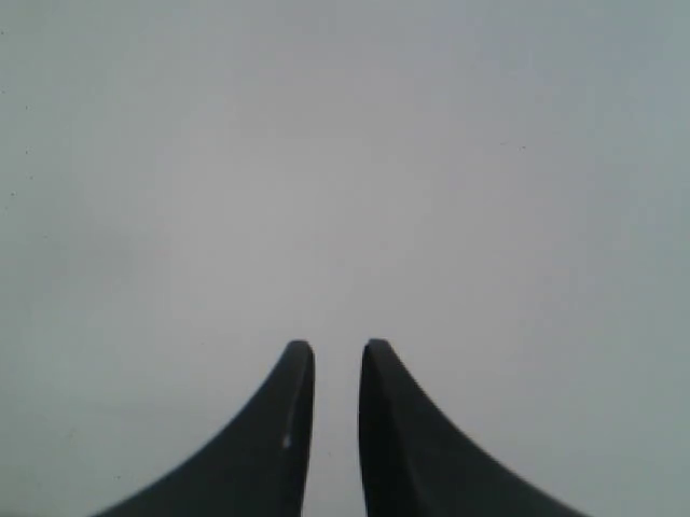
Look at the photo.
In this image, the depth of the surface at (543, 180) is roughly 576 mm.
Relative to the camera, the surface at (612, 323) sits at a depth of 604 mm.
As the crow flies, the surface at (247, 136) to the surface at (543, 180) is 322 mm.
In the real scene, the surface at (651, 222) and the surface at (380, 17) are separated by 366 mm, point to point.
